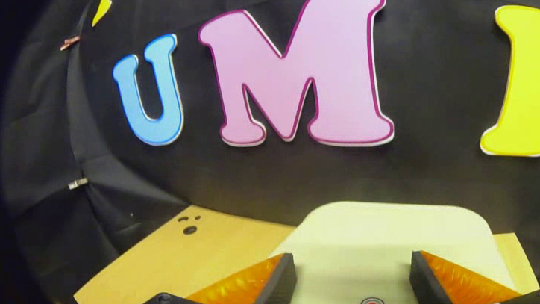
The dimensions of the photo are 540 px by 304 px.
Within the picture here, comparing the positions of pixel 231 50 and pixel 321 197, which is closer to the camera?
pixel 231 50

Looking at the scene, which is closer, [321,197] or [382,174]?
[382,174]

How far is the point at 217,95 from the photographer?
0.476 metres

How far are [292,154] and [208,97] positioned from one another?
8.88 inches

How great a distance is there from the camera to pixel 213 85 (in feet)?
1.538

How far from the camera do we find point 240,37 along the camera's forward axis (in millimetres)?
387

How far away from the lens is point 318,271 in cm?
16.9

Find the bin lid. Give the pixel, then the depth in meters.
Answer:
(388, 245), 0.182 meters

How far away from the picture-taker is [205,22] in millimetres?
408

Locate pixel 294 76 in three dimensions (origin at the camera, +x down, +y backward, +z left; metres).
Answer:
(-0.140, -0.377, -0.035)

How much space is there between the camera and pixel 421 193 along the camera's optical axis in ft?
1.229

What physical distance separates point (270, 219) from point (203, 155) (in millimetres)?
286

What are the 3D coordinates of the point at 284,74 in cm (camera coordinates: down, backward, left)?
(-14.6, -38.3, -1.8)

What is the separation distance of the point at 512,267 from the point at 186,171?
895 mm

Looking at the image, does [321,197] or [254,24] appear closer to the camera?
[254,24]

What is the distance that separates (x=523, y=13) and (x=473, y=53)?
0.416ft

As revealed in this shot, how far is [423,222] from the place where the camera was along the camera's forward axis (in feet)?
0.658

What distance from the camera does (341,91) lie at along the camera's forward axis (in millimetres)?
351
